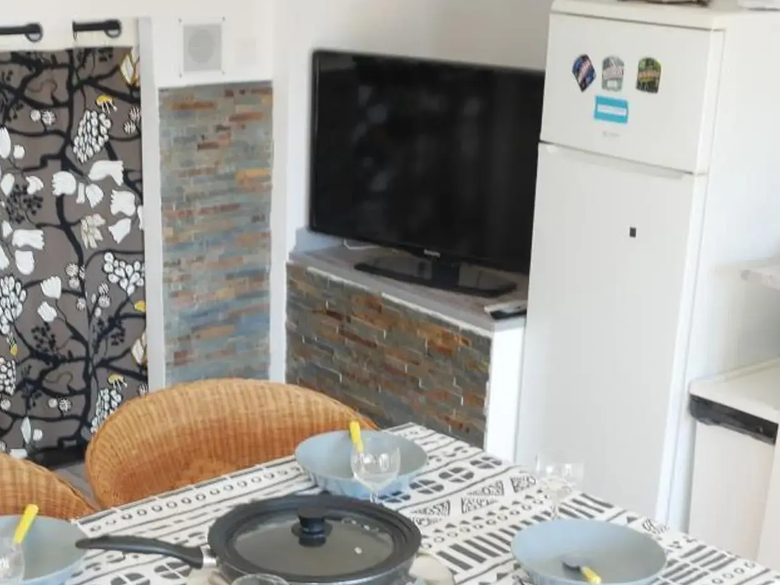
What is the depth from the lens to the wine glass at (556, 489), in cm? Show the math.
Opposite edges: (556, 454), (556, 516)
Real span parallel to the image plane ≈ 10.5 cm
Span in pixels = 516 - 454 = 62 px
Focal length ≈ 1370 px
Depth = focal length · real span / span in pixels = 1370 · 10.5 / 62 = 232.0 cm
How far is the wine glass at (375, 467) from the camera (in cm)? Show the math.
Opposite edges: (375, 432), (375, 499)
Real span parallel to the image plane ≈ 11.2 cm
Span in pixels = 499 - 432 = 67 px
Depth = focal length · real span / span in pixels = 1370 · 11.2 / 67 = 229.0 cm
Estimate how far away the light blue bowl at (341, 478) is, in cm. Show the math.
Opposite edges: (295, 458), (427, 458)
Real span parallel to the image plane ≈ 22.7 cm
Span in pixels = 427 - 295 = 132 px
Depth = focal length · real span / span in pixels = 1370 · 22.7 / 132 = 235.6 cm
